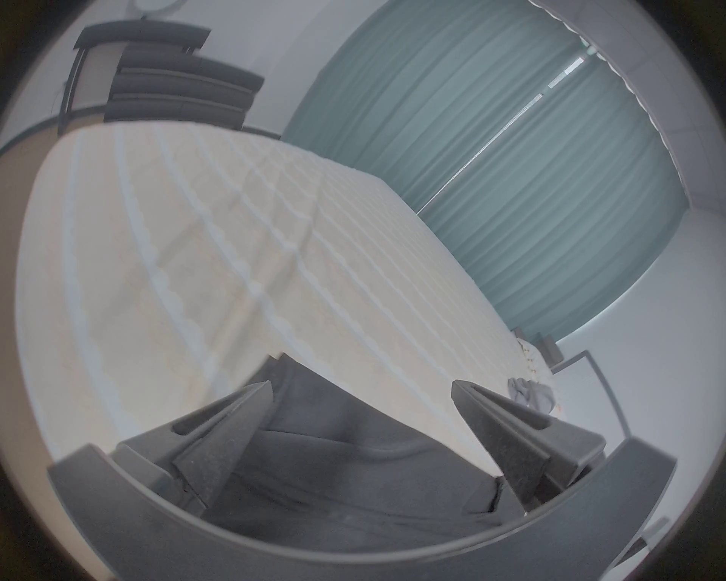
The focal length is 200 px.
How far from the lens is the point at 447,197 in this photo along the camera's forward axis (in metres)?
1.337

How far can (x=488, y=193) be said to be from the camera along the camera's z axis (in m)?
1.202

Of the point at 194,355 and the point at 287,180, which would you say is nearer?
the point at 194,355

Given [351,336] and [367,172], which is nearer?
[351,336]

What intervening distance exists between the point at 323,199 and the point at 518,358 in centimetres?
122.4

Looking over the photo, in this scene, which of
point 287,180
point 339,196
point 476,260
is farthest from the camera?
point 476,260

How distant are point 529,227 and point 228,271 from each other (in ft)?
5.790

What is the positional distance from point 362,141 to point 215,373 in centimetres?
190.1

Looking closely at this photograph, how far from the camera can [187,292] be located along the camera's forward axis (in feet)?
0.441

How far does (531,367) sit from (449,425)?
3.966 feet

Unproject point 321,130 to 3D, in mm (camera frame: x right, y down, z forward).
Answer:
(-393, -1571, 1576)

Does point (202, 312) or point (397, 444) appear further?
point (397, 444)

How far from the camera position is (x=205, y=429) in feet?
0.146

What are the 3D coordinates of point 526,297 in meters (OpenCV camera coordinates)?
(1.382, 0.053, 1.338)

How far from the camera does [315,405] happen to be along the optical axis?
15.1 centimetres

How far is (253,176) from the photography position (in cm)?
29.4

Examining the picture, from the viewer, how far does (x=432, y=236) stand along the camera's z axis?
108.3 cm

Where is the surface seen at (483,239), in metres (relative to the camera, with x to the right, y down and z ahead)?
(0.940, -0.393, 1.333)

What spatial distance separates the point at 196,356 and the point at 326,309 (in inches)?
5.79

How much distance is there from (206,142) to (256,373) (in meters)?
0.423

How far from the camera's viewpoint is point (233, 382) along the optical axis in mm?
125

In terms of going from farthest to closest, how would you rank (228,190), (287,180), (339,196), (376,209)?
1. (376,209)
2. (339,196)
3. (287,180)
4. (228,190)

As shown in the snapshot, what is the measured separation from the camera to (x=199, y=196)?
7.60 inches
